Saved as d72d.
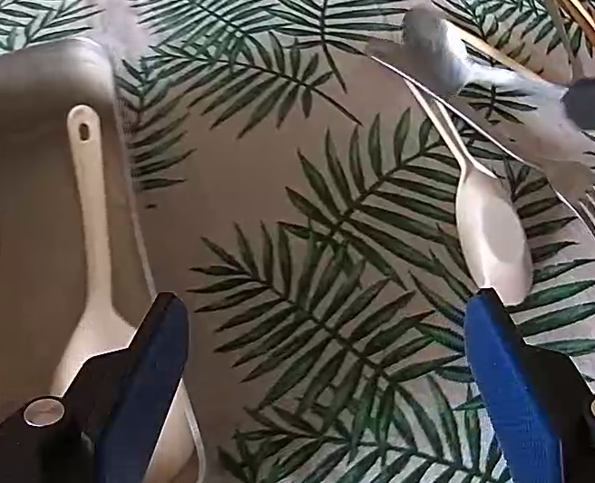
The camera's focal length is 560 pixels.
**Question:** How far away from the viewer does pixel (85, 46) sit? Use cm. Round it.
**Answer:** about 22 cm

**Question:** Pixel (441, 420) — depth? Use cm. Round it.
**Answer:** about 20 cm

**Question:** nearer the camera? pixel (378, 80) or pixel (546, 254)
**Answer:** pixel (546, 254)

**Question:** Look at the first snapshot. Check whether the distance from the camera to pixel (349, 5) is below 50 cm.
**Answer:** yes

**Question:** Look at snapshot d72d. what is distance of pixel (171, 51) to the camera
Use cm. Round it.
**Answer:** about 30 cm

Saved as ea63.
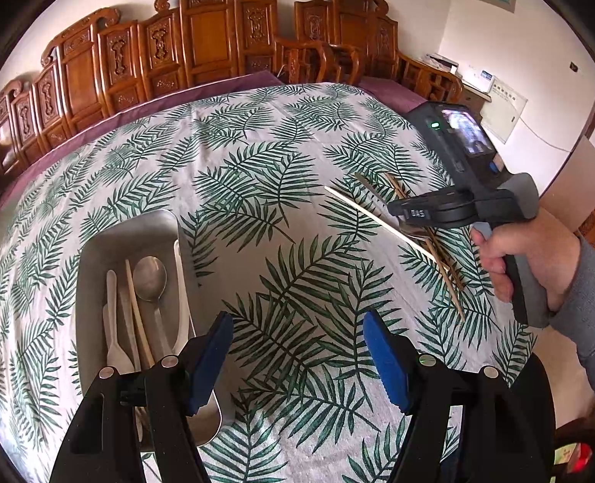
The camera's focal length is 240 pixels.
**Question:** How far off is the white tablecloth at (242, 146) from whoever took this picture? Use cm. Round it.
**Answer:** about 36 cm

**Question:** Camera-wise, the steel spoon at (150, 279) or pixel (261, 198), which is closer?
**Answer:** the steel spoon at (150, 279)

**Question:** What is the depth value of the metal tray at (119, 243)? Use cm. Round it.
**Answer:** about 20 cm

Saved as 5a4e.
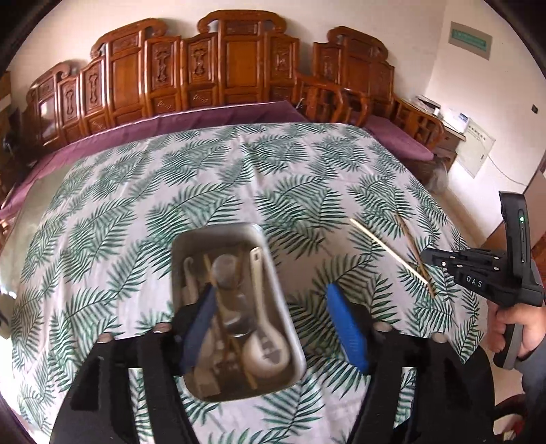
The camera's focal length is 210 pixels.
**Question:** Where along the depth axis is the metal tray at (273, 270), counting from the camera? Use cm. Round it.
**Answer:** about 24 cm

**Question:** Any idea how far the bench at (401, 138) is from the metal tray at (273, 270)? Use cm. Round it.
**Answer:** about 122 cm

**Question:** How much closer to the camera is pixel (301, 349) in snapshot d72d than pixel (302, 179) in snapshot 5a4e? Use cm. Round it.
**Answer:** 22 cm

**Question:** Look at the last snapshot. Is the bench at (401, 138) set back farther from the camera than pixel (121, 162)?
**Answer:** yes

